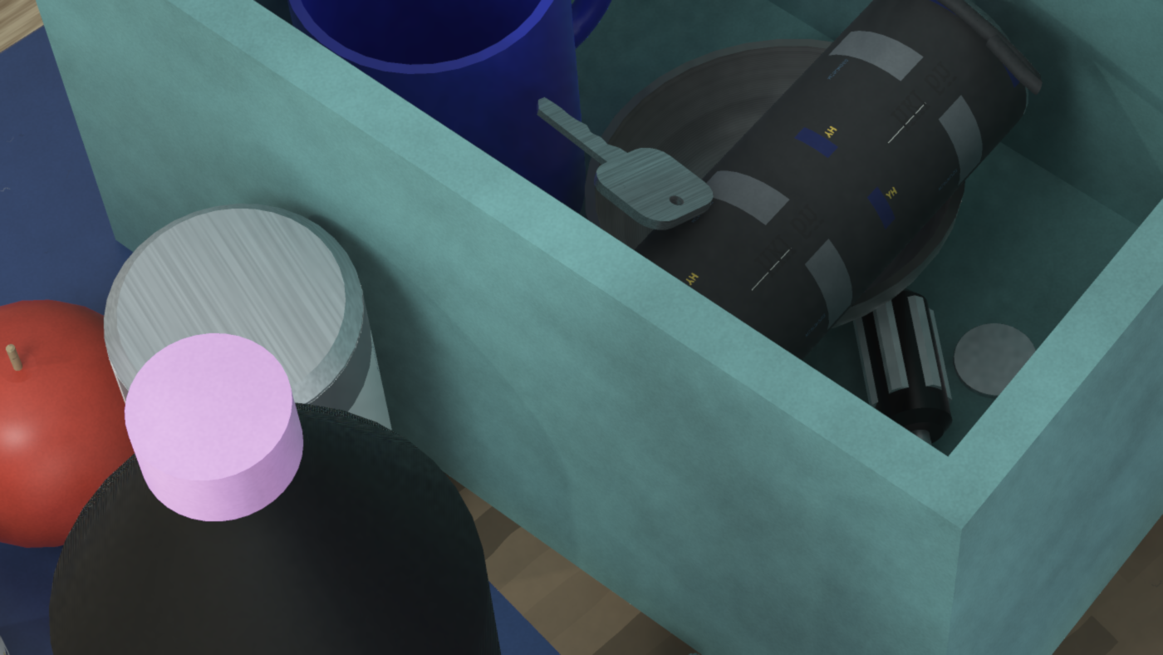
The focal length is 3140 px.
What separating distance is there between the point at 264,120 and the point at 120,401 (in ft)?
0.35

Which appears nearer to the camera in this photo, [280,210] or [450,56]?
[280,210]

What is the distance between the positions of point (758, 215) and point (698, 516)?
0.08 meters

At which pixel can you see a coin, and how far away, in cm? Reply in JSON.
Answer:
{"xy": [991, 357], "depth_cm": 90.7}

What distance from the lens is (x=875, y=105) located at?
0.84m

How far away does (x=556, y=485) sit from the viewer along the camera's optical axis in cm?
84.9

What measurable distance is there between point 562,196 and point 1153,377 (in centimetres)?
21.1

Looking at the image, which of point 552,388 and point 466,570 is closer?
point 466,570

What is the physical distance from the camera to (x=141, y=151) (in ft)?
2.87

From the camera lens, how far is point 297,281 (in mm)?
794

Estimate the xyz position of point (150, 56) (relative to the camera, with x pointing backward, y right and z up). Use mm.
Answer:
(-817, -112, 71)

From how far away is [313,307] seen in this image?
2.592 ft

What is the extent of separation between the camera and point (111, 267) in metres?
0.94

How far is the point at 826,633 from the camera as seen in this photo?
0.80 meters

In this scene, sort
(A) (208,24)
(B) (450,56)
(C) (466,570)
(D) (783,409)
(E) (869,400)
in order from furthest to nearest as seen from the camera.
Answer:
1. (B) (450,56)
2. (E) (869,400)
3. (A) (208,24)
4. (D) (783,409)
5. (C) (466,570)

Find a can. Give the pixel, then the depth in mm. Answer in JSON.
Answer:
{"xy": [844, 170], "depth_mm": 835}

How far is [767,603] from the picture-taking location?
2.654 ft

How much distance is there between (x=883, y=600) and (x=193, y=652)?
222 mm

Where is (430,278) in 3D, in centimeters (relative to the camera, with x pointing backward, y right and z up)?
(-79.9, -3.8, 1.3)
